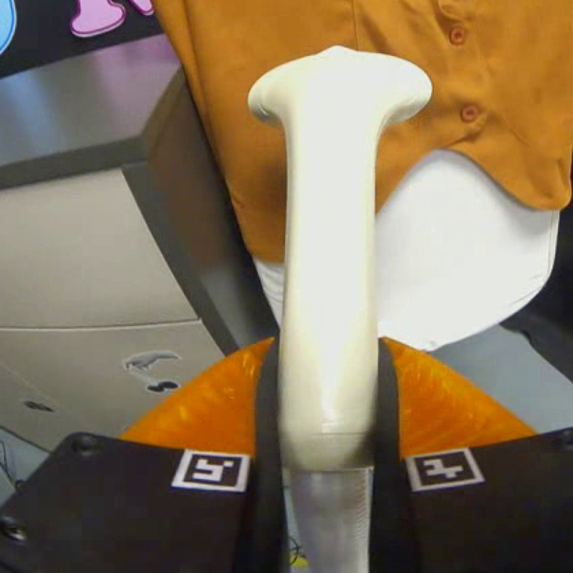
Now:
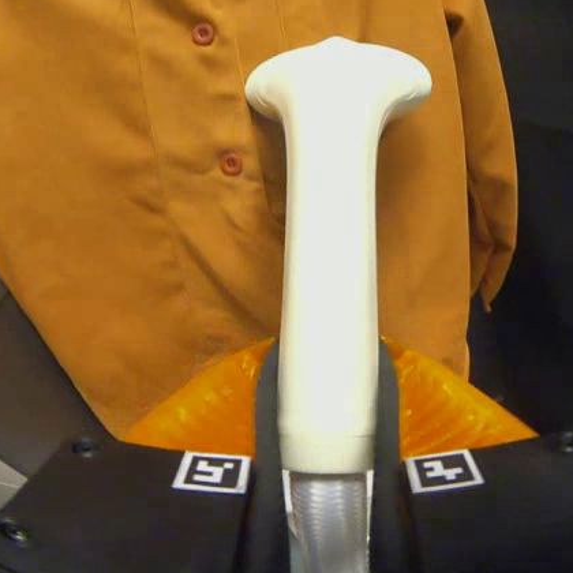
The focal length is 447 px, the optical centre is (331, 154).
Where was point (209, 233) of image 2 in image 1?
[388, 15]
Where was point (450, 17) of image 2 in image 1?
out of view
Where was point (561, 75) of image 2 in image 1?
out of view
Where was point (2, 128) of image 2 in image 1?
out of view
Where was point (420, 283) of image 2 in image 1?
[538, 85]
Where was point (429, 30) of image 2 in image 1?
out of view
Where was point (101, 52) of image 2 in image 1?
out of view
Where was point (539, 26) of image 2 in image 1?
out of view
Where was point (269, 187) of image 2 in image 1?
out of view
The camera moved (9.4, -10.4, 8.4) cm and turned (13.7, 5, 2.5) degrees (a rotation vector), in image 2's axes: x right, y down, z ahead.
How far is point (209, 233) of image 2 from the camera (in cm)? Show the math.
Same point in image 1: (388, 15)
Lens distortion: too large to triangulate
Estimated depth ≈ 29.5 cm
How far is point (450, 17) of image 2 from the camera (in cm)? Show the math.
Same point in image 1: out of view, so can't triangulate
Estimated depth ≈ 33.8 cm
